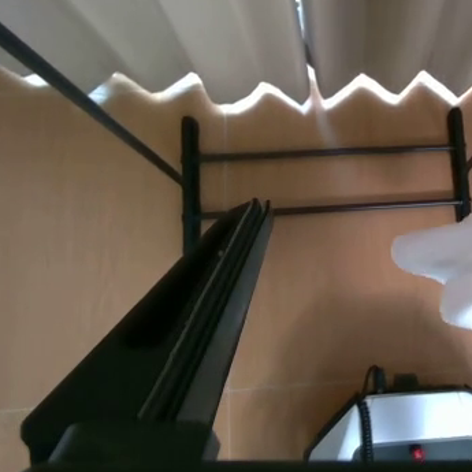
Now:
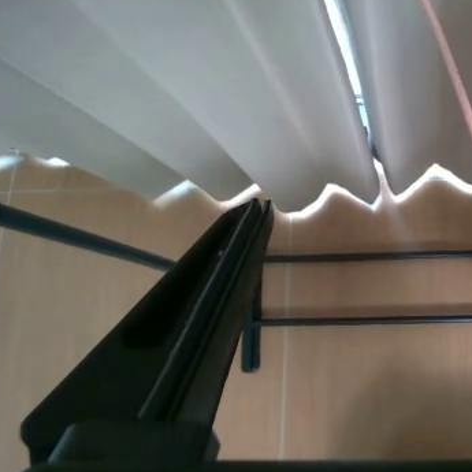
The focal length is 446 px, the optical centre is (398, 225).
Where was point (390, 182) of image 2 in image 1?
[320, 86]
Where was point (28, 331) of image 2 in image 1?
out of view
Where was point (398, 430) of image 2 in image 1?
[333, 303]
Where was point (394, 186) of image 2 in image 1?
[324, 90]
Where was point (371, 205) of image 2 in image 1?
[301, 106]
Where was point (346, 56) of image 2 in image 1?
out of view
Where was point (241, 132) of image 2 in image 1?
[181, 6]
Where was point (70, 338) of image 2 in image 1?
out of view
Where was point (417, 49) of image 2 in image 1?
out of view
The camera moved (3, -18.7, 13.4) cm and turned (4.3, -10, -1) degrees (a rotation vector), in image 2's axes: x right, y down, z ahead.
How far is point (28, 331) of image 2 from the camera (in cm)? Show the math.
Match in image 1: out of view, so can't triangulate
Estimated depth: about 114.1 cm
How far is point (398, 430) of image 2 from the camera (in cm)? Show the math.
Match in image 1: (333, 303)
Lens distortion: small
Corrected for the turn = (333, 303) rotated by (-4.3, 10, 1) degrees = (409, 337)
Parallax in y = 337 - 430 = -93 px
Pixels from centre = 337 - 225 = 112 px
Depth = (focal length * move down - pixels from centre * move ahead) / parallax = (446 * (-18.7) - 112 * 13.4) / (-93) = (-8340.2 - 1500.8) / (-93) = -9841 / (-93) = 105.8 cm
